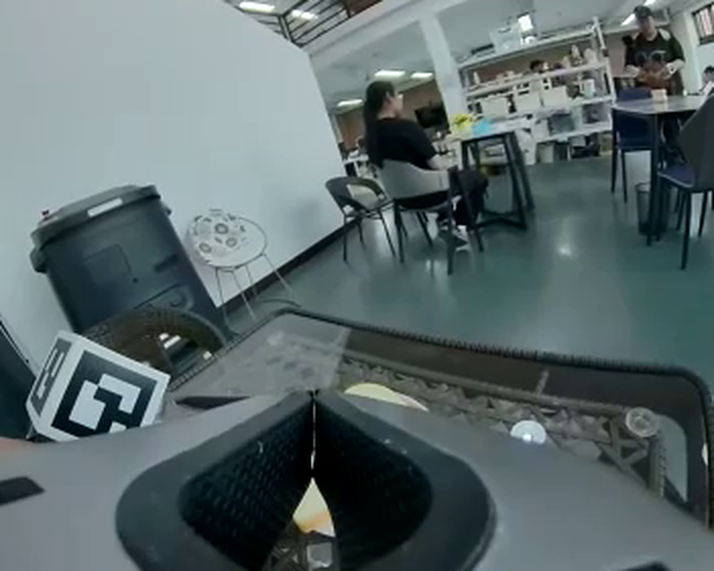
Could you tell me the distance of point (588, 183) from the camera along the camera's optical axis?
253.0 cm

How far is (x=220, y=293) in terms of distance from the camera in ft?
6.785

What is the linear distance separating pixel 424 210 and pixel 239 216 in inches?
52.29

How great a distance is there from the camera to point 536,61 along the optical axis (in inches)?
128.87

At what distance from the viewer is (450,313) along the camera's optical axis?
5.010 feet

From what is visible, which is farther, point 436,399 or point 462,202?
point 462,202

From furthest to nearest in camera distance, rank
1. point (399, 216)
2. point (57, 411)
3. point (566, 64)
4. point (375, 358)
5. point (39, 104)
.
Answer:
point (566, 64) → point (399, 216) → point (39, 104) → point (375, 358) → point (57, 411)

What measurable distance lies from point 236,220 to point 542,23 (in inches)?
256.34

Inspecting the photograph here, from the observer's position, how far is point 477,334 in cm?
135.0

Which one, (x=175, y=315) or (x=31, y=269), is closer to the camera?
(x=175, y=315)

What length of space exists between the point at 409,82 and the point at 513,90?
14.859 ft

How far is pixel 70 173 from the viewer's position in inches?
45.61

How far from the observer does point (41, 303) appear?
3.592 feet

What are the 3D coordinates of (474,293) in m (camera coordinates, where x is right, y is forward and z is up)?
(0.624, 1.616, -0.051)

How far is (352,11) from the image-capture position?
12.370 feet

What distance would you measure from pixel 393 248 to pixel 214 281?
4.590 feet

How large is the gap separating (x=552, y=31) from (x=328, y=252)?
22.231 ft

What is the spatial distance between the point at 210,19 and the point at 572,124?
13.671ft

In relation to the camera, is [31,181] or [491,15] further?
[491,15]

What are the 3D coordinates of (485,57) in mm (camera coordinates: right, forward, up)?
(1768, 3265, 2872)

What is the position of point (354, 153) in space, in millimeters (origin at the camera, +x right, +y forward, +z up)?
(2, 7716, 3503)

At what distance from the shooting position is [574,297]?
133.6cm

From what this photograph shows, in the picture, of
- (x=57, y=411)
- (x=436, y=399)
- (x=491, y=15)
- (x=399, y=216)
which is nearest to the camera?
(x=57, y=411)
